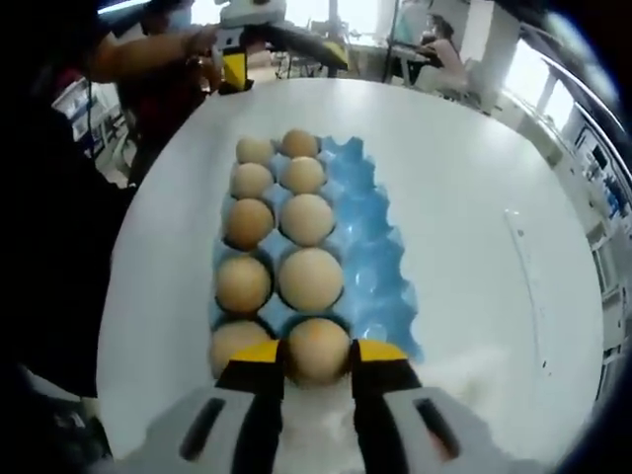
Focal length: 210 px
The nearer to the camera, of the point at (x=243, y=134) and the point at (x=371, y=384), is the point at (x=371, y=384).
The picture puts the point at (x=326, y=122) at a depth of 29 centimeters.
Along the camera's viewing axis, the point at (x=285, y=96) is 36 centimeters out.
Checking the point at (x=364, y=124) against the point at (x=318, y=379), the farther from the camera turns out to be the point at (x=364, y=124).
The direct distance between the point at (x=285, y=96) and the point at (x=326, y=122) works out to 16 centimeters.
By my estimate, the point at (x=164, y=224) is 19 centimeters from the camera.
